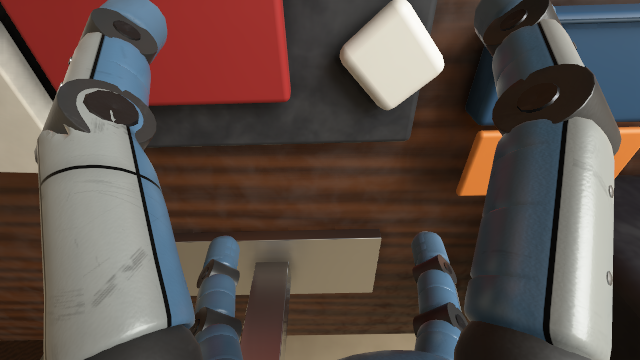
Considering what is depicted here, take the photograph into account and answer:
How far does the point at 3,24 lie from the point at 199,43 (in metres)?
0.225

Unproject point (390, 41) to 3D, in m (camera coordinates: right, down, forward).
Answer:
(0.075, -0.147, 0.309)

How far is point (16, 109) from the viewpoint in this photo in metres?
0.343

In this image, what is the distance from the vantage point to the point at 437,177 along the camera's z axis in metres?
0.495

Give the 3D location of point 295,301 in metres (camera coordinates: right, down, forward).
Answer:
(-0.064, 0.317, 0.759)

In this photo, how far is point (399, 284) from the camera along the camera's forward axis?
709 millimetres

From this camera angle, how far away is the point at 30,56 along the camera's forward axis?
1.133 feet

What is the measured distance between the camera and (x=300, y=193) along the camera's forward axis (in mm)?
517

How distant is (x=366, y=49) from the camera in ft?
1.030

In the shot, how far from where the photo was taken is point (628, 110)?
36.1cm

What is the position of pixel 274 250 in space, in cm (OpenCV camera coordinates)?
(-9.1, 14.1, 58.1)

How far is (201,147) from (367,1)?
0.309 meters

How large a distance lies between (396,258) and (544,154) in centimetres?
63.0

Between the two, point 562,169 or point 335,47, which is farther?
point 335,47

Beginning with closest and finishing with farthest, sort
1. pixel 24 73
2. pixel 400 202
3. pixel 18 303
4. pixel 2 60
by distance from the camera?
pixel 2 60, pixel 24 73, pixel 400 202, pixel 18 303

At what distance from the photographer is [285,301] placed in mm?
540

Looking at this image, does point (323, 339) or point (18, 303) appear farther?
point (323, 339)

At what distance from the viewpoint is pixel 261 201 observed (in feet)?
1.736

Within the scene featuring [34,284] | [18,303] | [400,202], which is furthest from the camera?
[18,303]

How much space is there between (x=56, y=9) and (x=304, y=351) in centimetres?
238.8

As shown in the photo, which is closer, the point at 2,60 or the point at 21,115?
the point at 2,60

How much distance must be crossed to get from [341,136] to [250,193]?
0.202 meters

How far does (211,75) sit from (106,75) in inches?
11.60
